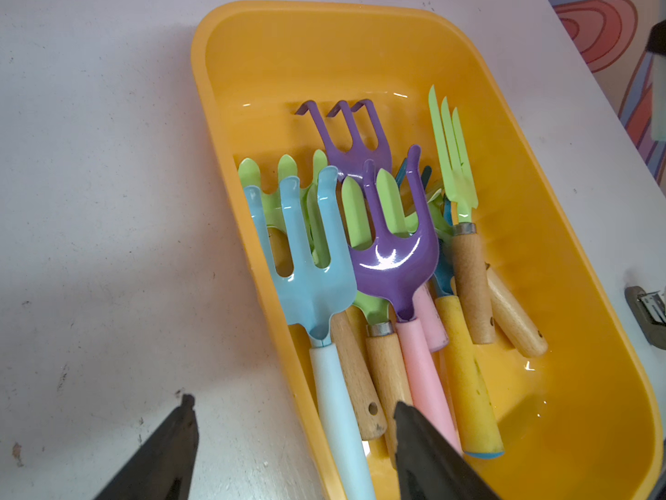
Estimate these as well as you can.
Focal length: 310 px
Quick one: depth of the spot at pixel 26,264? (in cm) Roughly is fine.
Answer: 15 cm
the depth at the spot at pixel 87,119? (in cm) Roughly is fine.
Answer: 19 cm
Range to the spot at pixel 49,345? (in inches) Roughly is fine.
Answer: 6 in
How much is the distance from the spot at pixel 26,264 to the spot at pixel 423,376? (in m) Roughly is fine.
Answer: 0.25 m
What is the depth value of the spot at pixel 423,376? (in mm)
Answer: 214 mm
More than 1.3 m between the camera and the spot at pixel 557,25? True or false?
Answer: False
